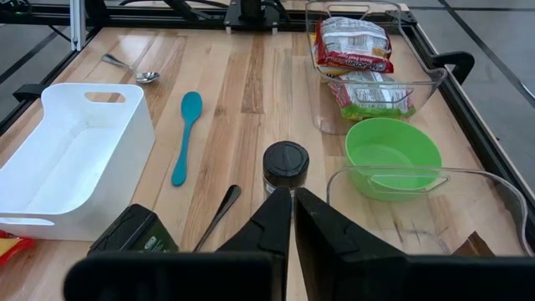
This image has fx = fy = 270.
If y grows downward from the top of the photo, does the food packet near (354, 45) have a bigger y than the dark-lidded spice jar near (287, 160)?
No.
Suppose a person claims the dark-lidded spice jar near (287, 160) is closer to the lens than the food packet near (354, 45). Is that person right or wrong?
Right.
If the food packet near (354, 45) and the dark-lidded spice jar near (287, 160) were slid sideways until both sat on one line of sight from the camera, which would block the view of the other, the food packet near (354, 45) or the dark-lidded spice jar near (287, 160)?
The dark-lidded spice jar.
